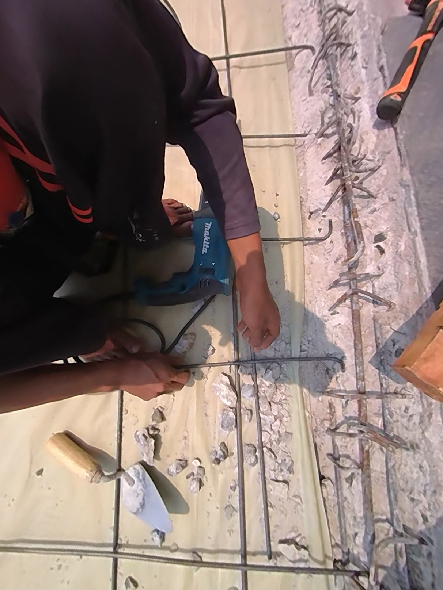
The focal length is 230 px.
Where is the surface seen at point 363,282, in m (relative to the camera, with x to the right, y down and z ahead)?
(0.264, -0.023, 0.428)

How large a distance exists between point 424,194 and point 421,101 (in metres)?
0.188

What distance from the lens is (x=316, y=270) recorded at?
0.498 meters

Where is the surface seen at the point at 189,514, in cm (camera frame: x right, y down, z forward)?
(-5.8, 39.5, 41.4)

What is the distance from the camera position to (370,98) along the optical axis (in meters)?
0.454

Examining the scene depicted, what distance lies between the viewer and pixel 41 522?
1.370ft

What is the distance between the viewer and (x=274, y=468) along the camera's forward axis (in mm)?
421

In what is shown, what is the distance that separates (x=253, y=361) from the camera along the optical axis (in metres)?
0.460

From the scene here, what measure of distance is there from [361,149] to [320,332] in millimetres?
368

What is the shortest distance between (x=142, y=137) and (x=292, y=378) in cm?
44.8

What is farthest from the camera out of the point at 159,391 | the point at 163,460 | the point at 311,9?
the point at 311,9

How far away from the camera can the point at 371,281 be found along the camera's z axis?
1.369 ft

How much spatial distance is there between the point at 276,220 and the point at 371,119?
0.249m

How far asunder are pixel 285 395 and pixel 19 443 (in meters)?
0.530

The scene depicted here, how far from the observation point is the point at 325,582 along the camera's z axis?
37.9cm

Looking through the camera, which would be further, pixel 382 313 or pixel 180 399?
pixel 180 399

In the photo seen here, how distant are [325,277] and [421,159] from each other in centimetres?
24.3

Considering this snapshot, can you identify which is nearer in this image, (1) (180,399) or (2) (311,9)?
(1) (180,399)

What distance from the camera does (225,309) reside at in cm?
49.6

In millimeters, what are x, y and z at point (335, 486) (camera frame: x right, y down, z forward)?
(216, 363, 436)

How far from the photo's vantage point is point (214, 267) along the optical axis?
0.426 meters

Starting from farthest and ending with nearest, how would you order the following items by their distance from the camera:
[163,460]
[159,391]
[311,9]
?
[311,9] → [163,460] → [159,391]
